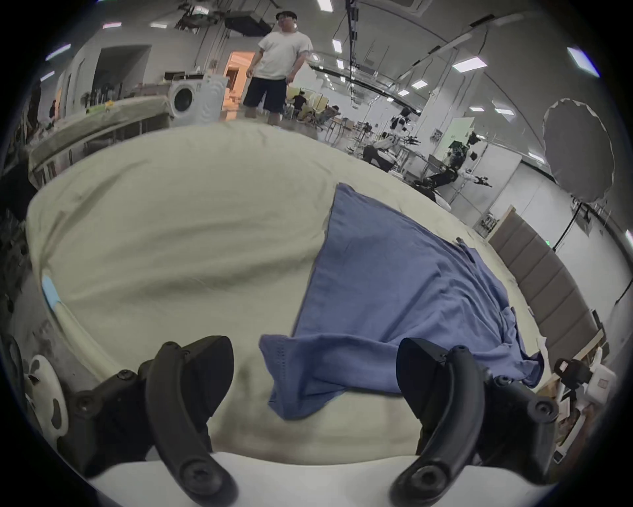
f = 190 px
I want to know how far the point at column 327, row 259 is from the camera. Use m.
0.224 meters or so.

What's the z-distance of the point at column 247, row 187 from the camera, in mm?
Looks like 285 millimeters.

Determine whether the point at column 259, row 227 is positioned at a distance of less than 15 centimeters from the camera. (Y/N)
N

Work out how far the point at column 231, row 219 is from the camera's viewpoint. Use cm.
The camera is 21.4 centimeters from the point at column 231, row 219.

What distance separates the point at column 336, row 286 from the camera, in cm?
I'd estimate 20.0 centimeters.

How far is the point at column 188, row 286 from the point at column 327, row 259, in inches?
6.0 inches or so.

